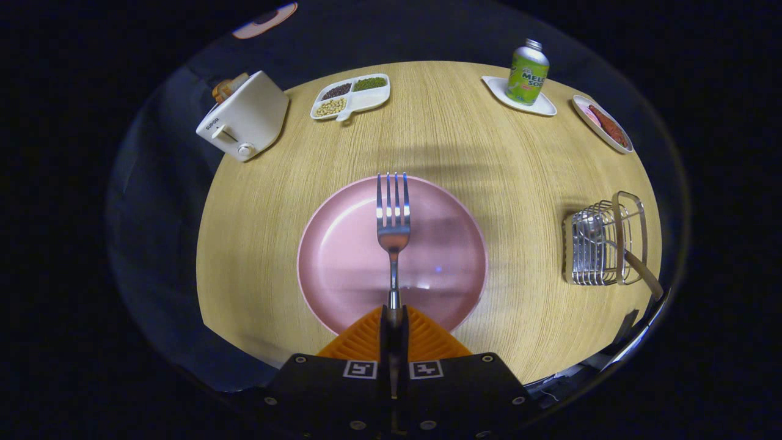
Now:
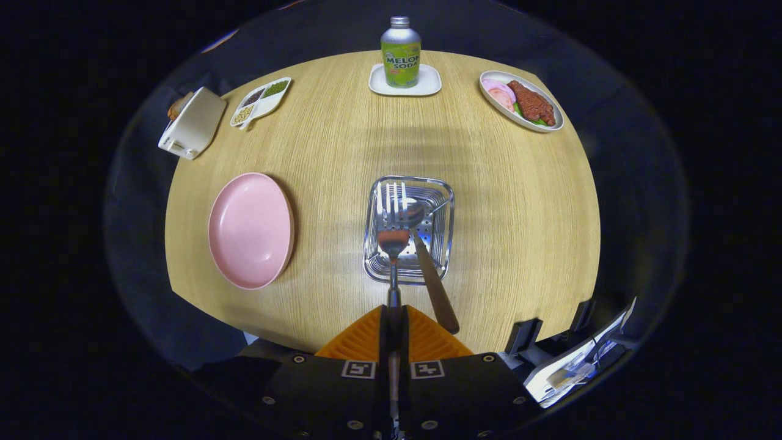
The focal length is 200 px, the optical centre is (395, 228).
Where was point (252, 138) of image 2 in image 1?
[355, 135]
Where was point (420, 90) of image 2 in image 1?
[541, 109]
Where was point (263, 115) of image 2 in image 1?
[367, 109]
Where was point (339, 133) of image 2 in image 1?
[493, 141]
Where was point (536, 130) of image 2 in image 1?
[620, 154]
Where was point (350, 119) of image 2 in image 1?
[498, 128]
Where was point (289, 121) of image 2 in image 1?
[415, 120]
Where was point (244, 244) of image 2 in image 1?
[371, 280]
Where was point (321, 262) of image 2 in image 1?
[504, 296]
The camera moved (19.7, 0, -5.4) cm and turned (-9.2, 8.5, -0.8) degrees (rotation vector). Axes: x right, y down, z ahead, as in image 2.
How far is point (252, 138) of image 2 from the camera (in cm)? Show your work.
Match in image 1: (355, 135)
Lens distortion: too large to triangulate
Depth: about 29.2 cm
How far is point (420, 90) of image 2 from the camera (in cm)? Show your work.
Match in image 1: (541, 109)
Lens distortion: too large to triangulate
Depth: about 27.6 cm
